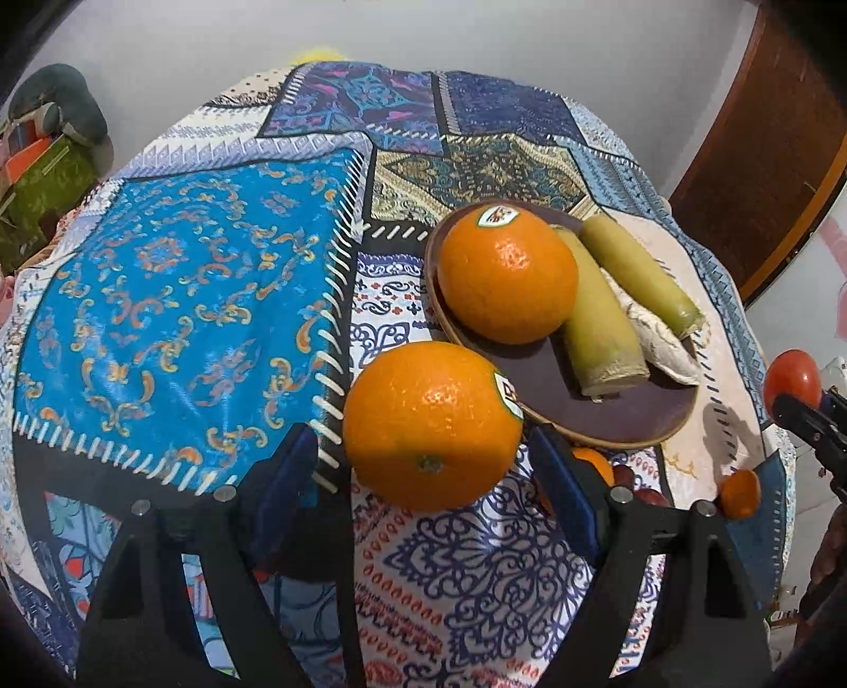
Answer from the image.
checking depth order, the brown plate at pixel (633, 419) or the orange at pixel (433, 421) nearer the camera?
The orange sits closer.
